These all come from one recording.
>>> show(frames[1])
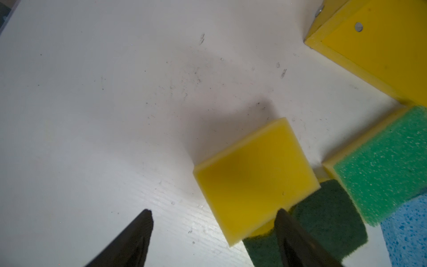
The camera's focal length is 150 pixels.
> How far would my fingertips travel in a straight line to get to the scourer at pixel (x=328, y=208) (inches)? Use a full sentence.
Right now, the scourer at pixel (x=328, y=208) is 5.0 inches from the gripper tips.
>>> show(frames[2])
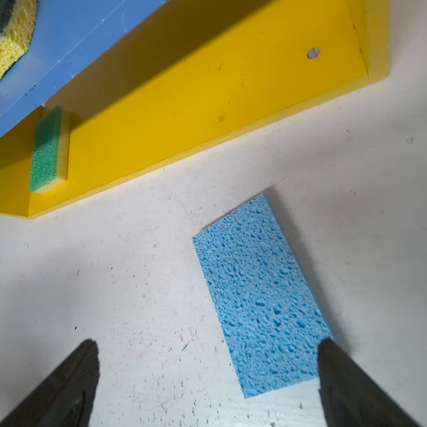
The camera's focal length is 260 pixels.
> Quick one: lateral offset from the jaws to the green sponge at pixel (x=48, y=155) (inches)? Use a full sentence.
Lining my fingers up with the green sponge at pixel (x=48, y=155) takes a sideways move of 9.1 inches left.
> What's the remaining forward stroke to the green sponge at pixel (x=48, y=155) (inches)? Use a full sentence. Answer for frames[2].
Depth-wise, along the approach, the green sponge at pixel (x=48, y=155) lies in front of the fingers by 12.3 inches.
